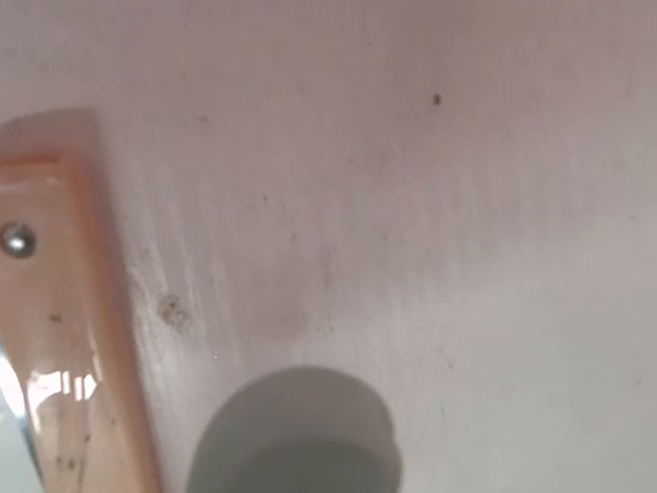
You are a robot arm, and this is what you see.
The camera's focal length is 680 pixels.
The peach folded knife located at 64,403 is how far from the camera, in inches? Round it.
5 inches

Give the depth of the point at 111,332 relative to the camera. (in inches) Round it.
4 inches

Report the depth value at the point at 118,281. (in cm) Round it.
12 centimeters

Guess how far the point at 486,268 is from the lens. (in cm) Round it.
13 centimeters

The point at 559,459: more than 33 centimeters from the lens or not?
no

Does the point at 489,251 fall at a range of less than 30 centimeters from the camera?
yes

